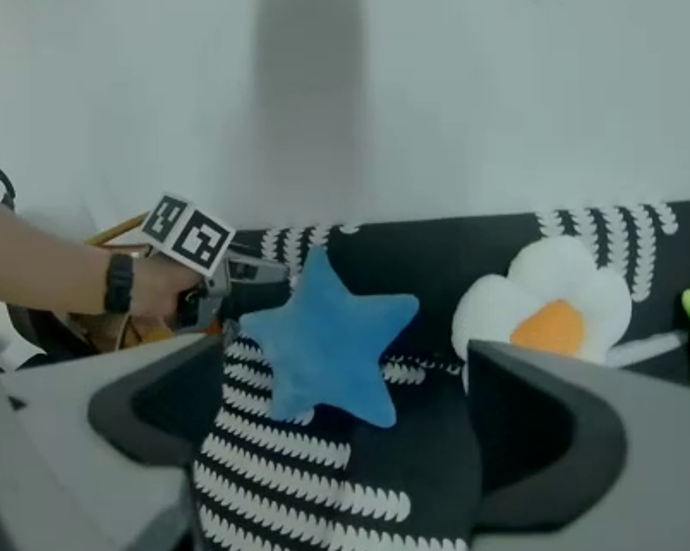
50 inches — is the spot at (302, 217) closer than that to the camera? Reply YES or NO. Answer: YES.
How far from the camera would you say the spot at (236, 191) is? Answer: 24.2 inches.
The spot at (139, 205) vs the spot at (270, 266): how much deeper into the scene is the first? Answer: 17.2 inches.
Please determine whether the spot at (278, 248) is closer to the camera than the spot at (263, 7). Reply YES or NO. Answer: NO.
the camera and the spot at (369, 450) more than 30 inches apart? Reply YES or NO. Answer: NO.
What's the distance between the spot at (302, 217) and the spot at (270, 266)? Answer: 10.5 inches.
